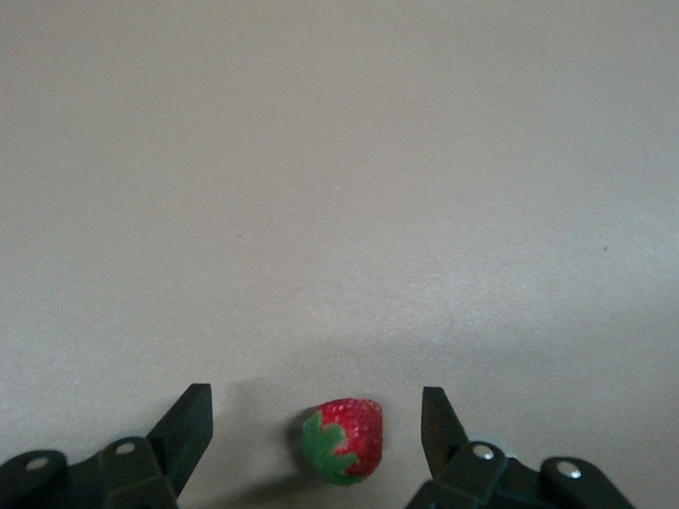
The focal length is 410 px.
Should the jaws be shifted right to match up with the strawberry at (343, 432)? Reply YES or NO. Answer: YES
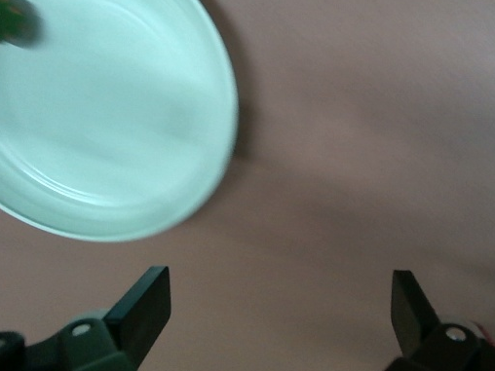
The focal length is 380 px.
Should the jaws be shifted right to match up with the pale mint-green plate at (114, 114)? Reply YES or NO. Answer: NO
